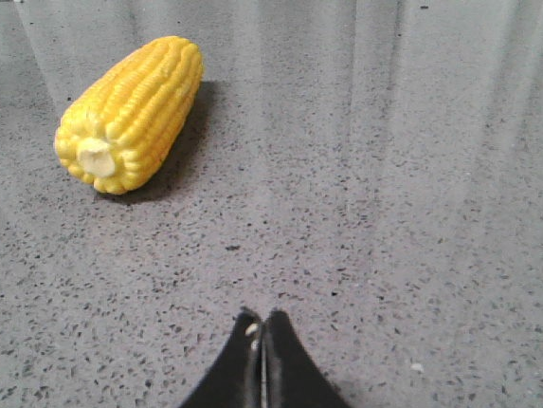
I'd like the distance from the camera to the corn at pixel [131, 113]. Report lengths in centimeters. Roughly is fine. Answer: 22 cm, roughly.
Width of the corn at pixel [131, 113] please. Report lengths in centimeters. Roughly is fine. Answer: I'd estimate 5 cm.
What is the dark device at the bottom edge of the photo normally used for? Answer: Gripping and picking things up
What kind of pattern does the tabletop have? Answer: It is grey and covered with small dark and light speckles, like granite.
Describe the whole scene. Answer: A yellow ear of corn, which may be a toy, lies near the upper left on a speckled grey surface. The rest of the surface is mostly empty. The dark, blurry tips of a gripper show at the bottom of the view.
